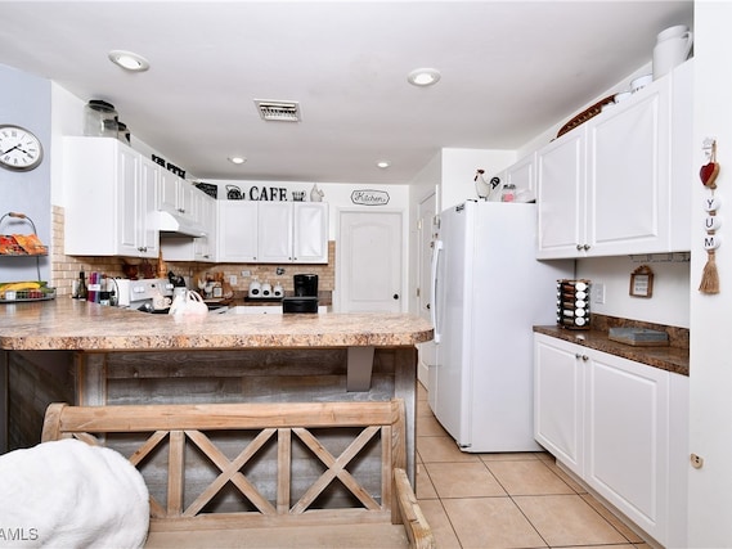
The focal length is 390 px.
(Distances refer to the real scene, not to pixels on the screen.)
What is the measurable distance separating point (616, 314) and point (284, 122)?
2558 millimetres

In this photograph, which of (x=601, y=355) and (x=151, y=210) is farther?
(x=151, y=210)

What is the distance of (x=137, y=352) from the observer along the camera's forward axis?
3.80 feet

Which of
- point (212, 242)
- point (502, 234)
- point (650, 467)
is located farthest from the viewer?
point (212, 242)

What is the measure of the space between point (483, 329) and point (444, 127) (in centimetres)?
154

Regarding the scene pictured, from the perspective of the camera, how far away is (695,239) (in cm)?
140

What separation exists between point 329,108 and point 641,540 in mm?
2895

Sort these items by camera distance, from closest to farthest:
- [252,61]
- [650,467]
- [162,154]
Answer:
[650,467] < [252,61] < [162,154]

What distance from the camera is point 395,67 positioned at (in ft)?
6.90

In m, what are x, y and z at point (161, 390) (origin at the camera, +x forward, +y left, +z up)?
(1.18, 0.62, -0.35)

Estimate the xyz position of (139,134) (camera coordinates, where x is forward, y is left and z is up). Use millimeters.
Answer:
(3153, 1844, 1139)

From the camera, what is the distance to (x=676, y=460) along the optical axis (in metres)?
1.55

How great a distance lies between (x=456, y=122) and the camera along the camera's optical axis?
2888 mm

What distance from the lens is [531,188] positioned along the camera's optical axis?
274cm

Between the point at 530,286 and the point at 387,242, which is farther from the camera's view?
the point at 387,242

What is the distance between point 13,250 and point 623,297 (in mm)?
3330

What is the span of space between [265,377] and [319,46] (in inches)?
63.5

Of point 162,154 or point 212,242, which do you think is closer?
point 162,154

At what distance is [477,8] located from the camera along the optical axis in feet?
5.37

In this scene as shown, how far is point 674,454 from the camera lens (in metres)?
1.56

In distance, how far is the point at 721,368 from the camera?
1296mm

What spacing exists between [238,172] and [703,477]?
14.7 feet

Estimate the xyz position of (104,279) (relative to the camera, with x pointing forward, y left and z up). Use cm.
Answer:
(258, 174, -3)
